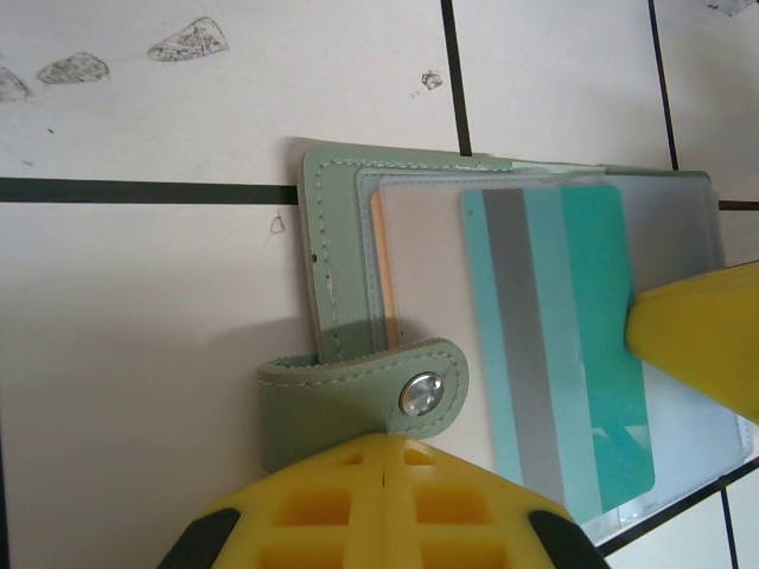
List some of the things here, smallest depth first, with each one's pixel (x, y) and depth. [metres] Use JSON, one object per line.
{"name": "green leather card holder", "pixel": [335, 395], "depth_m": 0.083}
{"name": "teal plastic card", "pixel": [552, 280], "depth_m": 0.121}

